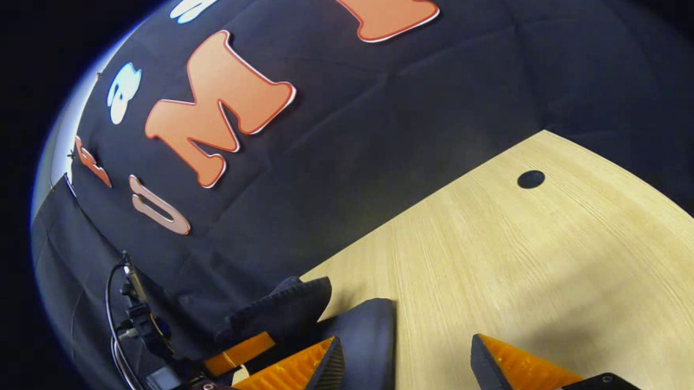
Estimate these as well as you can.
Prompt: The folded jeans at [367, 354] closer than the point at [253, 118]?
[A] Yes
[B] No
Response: A

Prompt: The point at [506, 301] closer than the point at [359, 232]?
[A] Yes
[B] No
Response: A

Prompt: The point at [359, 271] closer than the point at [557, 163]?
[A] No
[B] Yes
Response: A

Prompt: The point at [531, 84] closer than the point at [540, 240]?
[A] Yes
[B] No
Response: B

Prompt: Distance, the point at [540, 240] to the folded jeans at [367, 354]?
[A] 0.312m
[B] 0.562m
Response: A

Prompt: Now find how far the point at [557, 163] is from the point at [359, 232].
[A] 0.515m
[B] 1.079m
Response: A

